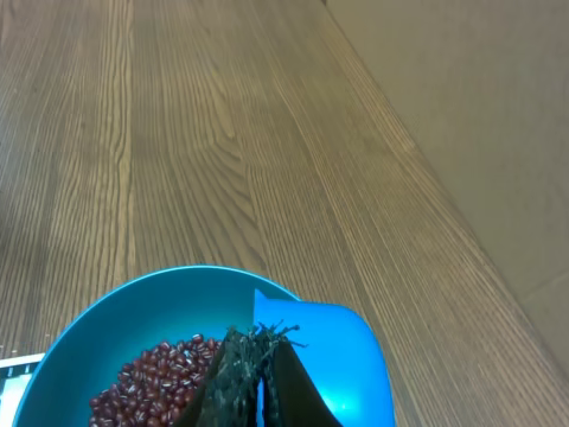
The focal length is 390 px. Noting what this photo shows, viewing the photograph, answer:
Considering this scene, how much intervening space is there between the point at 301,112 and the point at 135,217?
0.278 metres

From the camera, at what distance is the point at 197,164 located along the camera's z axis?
1.405 feet

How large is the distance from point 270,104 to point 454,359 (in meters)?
0.374

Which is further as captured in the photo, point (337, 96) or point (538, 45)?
point (337, 96)

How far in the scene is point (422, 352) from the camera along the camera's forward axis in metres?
0.342

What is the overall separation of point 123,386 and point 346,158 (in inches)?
14.13

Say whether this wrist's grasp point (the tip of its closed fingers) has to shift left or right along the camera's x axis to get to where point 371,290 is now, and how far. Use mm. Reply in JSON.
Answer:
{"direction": "right", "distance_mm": 88}

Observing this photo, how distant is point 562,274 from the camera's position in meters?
0.360

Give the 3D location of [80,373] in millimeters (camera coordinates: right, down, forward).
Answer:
(-115, 90, 210)

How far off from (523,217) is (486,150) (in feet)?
0.274

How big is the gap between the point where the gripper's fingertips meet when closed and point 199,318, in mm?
177

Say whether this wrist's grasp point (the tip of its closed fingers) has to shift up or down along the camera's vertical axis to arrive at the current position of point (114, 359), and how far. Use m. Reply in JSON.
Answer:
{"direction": "down", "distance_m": 0.056}

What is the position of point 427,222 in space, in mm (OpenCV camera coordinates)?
(163, 10, 448)

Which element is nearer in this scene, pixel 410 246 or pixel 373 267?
pixel 373 267

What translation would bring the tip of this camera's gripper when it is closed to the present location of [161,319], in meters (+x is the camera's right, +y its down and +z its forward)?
(-0.076, 0.035, 0.154)

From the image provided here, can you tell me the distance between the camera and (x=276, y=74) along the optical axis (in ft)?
1.908

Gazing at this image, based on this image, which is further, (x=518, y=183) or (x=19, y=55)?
(x=19, y=55)

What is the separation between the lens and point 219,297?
251 mm

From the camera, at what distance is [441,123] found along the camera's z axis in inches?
19.30

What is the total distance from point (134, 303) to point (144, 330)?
29 millimetres

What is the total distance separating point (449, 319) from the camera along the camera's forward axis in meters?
0.370

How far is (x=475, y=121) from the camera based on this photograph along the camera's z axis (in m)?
0.440

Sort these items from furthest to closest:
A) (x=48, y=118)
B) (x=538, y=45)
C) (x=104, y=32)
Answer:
(x=104, y=32) → (x=48, y=118) → (x=538, y=45)

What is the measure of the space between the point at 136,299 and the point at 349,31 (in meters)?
0.634

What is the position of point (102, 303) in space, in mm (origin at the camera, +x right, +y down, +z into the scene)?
(-100, 49, 206)

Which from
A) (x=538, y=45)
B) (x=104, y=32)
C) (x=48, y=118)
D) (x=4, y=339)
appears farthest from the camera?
(x=104, y=32)

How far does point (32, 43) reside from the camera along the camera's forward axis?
1.664 ft
